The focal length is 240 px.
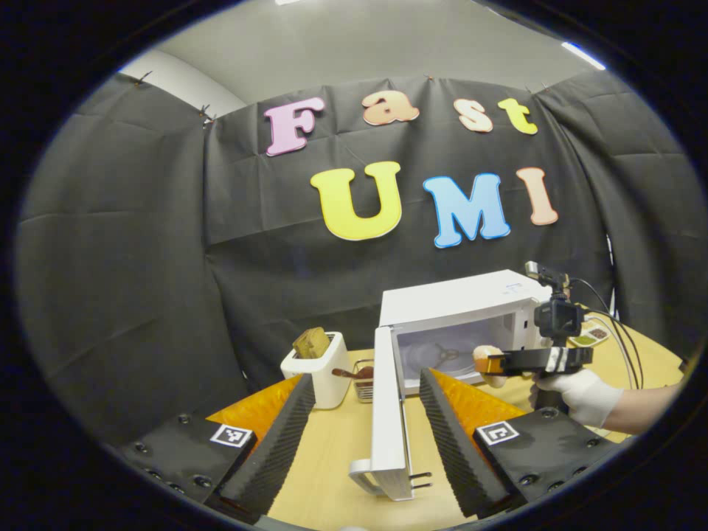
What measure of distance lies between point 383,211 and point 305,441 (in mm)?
870

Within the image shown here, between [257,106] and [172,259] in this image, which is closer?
[172,259]

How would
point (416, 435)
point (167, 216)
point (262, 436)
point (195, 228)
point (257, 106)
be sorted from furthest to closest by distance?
1. point (257, 106)
2. point (195, 228)
3. point (167, 216)
4. point (416, 435)
5. point (262, 436)

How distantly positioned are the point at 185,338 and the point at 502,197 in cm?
139.9

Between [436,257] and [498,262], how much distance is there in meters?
0.287

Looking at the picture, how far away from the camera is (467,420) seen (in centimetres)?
7.3

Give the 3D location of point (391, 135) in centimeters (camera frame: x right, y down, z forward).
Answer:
(15.3, -63.4, 85.9)

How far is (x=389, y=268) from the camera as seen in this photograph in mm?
868

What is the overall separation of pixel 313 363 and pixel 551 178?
1.346 meters

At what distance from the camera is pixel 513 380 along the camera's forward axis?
0.449 metres

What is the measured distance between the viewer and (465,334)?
630 mm

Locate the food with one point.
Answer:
(487,350)

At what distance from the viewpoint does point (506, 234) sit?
0.846m

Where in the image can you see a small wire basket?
(364, 385)

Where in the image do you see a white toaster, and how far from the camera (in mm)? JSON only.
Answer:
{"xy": [320, 369], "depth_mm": 494}

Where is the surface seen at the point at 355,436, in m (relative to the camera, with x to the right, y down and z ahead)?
(-0.001, 0.443, 0.405)

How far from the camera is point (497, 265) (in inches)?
33.74

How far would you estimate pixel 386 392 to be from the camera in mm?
257

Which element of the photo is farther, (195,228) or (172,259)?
(195,228)

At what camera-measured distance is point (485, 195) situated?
84.4cm
